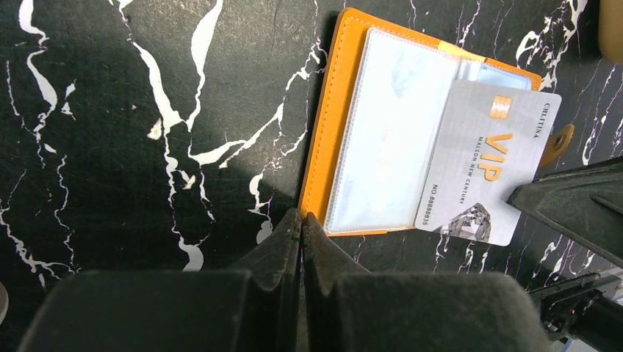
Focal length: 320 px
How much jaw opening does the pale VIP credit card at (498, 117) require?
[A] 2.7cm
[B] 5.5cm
B
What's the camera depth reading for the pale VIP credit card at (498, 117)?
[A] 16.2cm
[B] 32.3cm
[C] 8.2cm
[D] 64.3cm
A
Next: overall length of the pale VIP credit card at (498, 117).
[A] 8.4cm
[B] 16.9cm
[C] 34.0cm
A
